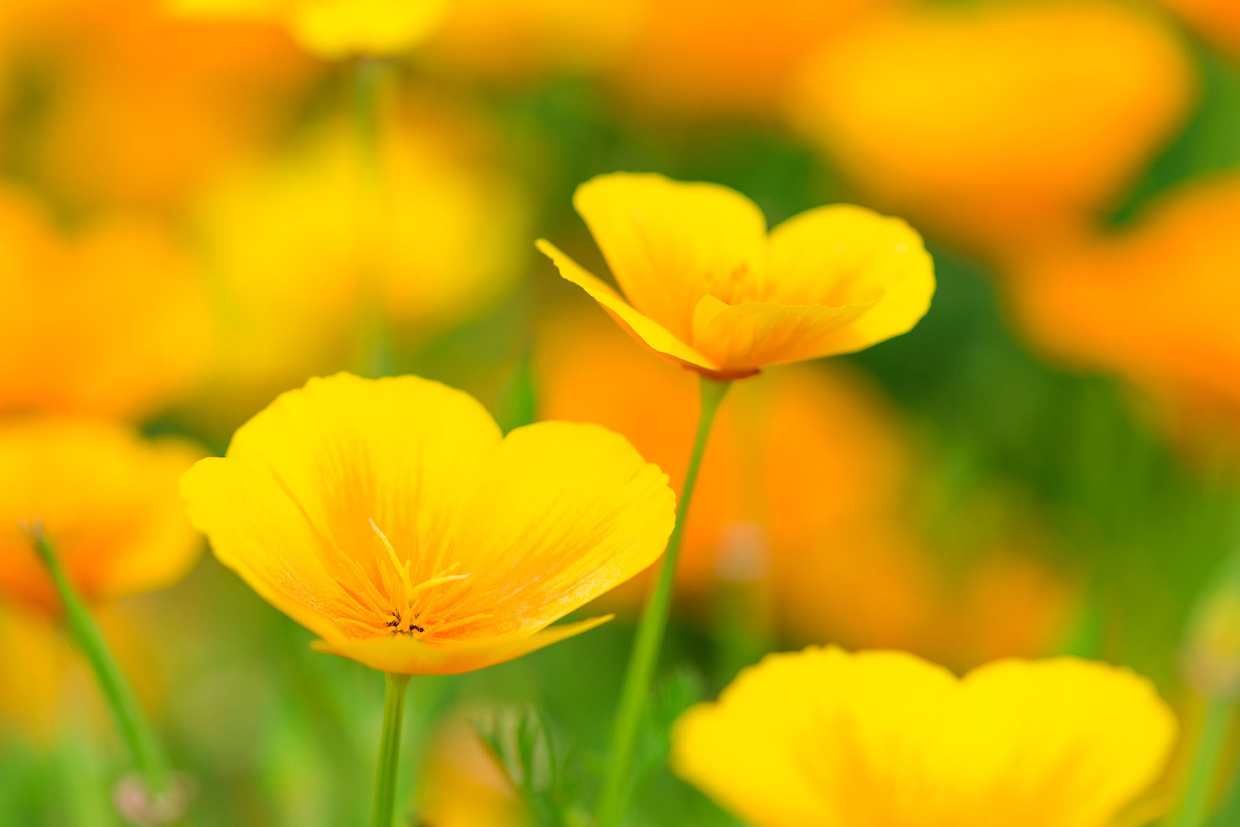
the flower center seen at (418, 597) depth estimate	22.5 cm.
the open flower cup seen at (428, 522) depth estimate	23.1 cm.
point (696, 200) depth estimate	26.1 cm.
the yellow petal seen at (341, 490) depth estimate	23.0 cm.
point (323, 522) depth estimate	22.7 cm.
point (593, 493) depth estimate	22.7 cm.
